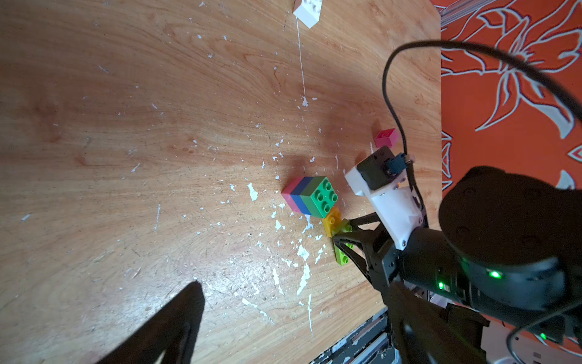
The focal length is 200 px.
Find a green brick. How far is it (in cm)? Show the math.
Position in the image: (318, 195)
Edge pixels: (310, 182), (328, 212)
Span in pixels = √((328 − 310)² + (212 − 182)²) = 35 px
Actual span ≈ 3.7 cm
Depth = focal length × actual span / span in pixels = 200 × 3.7 / 35 = 21.1 cm
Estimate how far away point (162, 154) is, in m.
0.183
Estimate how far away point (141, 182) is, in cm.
17.4
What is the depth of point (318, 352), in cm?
29.6
